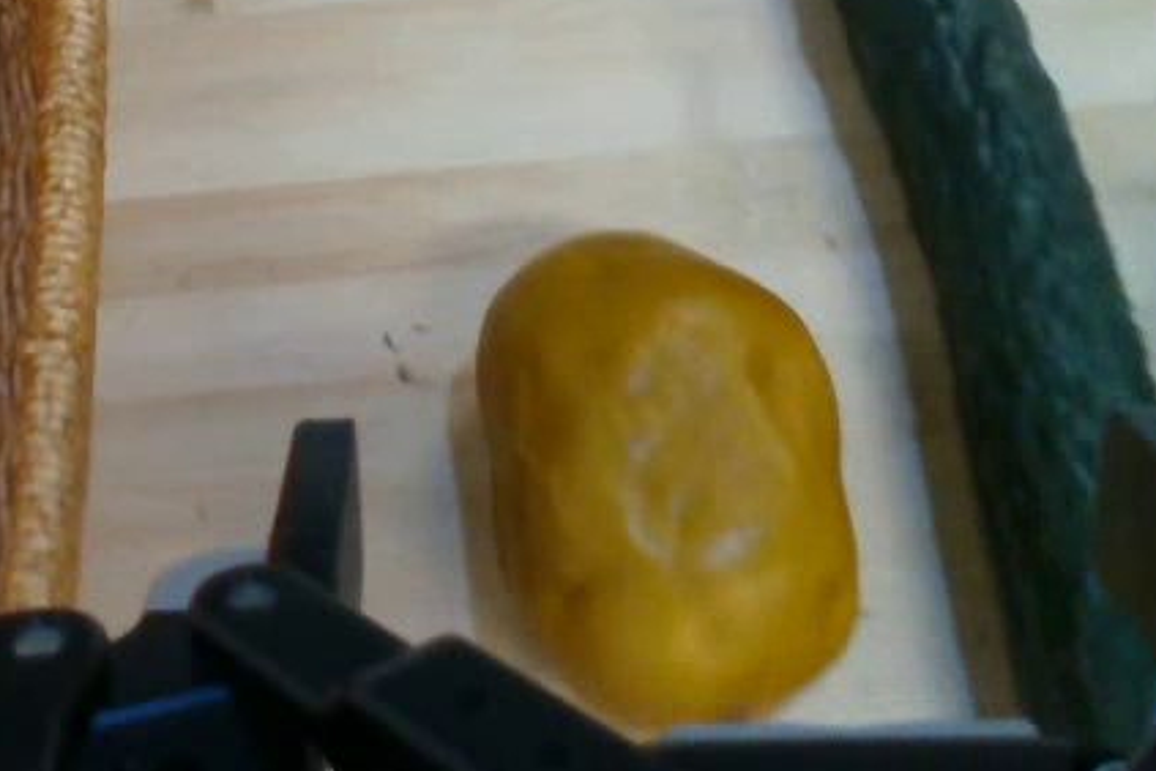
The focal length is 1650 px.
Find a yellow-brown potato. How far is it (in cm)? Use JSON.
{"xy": [673, 463], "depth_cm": 27.2}
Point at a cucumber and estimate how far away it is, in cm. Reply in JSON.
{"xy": [971, 165], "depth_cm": 32.2}
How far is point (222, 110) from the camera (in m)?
0.37
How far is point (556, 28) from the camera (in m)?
0.38
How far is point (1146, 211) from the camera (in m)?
0.35
